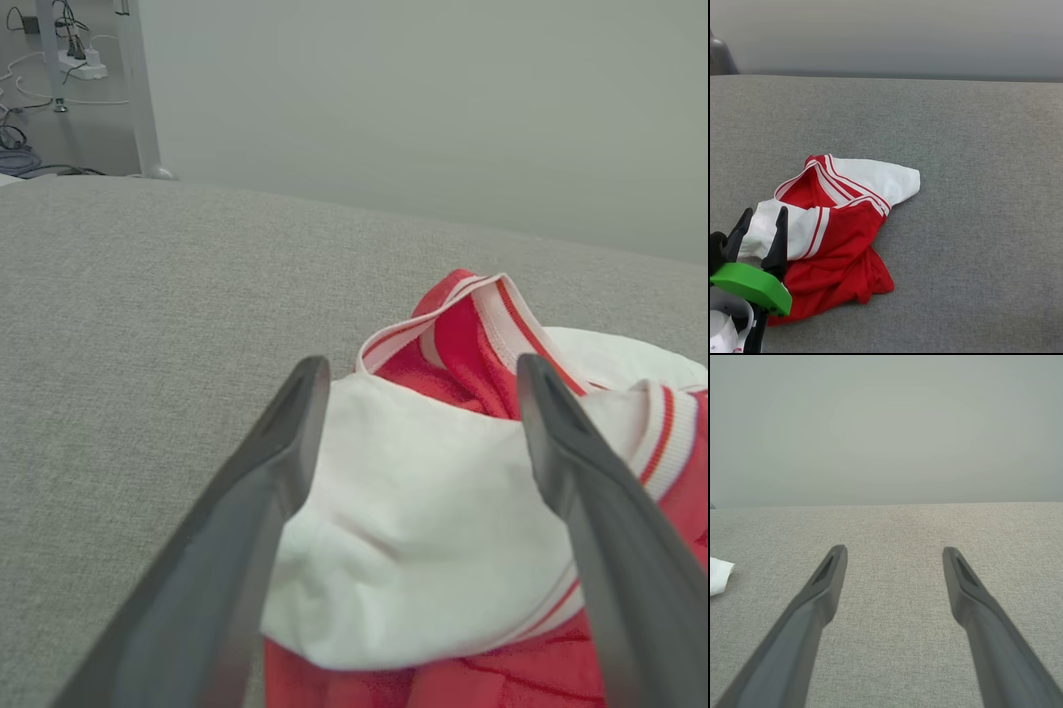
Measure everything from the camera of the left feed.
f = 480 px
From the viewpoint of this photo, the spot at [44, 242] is 32.5 centimetres away.
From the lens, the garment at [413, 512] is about 14.6 centimetres away.
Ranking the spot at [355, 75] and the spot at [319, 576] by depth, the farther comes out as the spot at [355, 75].
